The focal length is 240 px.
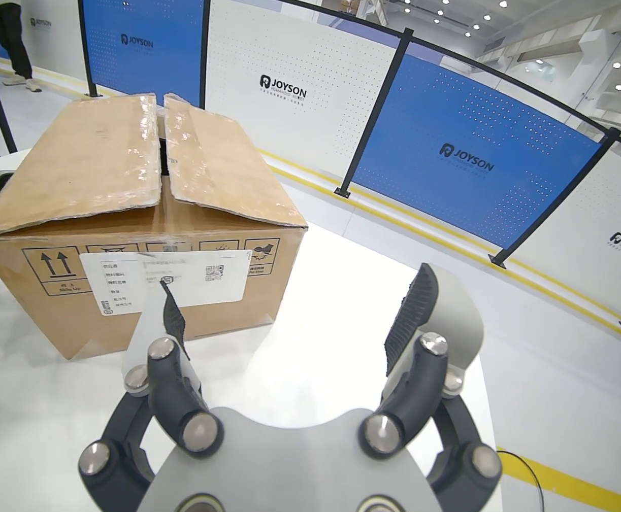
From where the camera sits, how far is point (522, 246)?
207.1cm

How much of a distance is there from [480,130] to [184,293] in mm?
2200

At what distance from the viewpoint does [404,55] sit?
161.7cm

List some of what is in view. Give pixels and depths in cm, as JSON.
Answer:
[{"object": "white shipping label", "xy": [212, 287], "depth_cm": 24.4}]

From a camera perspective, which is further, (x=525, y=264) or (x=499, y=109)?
(x=525, y=264)

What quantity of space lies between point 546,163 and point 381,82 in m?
1.328

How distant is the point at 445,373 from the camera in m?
0.074

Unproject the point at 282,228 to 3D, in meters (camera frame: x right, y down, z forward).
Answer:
(-0.026, -0.024, 0.224)

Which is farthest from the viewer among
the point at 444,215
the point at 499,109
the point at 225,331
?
the point at 444,215

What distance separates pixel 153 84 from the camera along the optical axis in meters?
2.187

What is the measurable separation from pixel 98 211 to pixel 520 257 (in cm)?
280.0

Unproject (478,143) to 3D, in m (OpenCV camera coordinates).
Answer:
(1.236, -0.819, 1.757)

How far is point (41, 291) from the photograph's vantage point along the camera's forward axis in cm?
17.4

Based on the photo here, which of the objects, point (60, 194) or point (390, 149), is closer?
point (60, 194)

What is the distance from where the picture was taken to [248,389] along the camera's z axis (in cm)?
27.5

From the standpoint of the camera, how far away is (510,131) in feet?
5.409

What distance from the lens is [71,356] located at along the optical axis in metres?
0.237

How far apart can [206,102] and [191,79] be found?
8.62 inches
